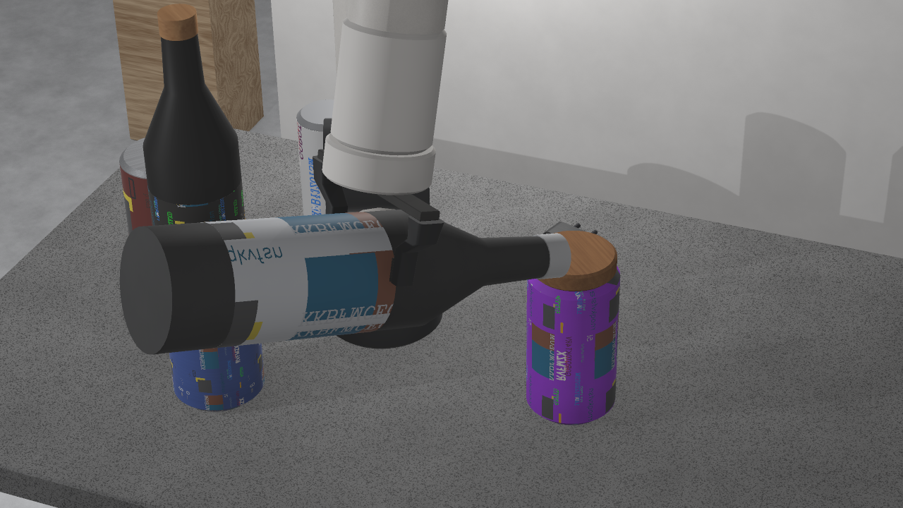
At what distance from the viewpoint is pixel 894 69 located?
1867 millimetres

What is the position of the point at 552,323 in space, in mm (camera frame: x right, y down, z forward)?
(77, 53, 1439)

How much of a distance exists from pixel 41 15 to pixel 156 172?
2.209 m

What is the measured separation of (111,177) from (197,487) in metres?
0.482

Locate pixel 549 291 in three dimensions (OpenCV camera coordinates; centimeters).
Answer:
(7.5, 2.9, 142.8)

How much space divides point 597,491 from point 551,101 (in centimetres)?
70.4

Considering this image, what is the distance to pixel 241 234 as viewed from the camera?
1.117 meters

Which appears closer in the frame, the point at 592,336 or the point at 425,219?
the point at 425,219

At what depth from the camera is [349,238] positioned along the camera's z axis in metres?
1.149

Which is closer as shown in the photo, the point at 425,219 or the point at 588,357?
the point at 425,219

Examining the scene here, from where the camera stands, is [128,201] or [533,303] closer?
[533,303]

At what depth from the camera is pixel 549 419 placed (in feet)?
4.892

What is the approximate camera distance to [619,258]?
1.694 meters

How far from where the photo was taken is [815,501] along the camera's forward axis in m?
1.414

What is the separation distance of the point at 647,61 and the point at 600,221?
0.289m

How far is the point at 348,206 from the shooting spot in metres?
1.522

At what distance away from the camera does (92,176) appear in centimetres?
308.9
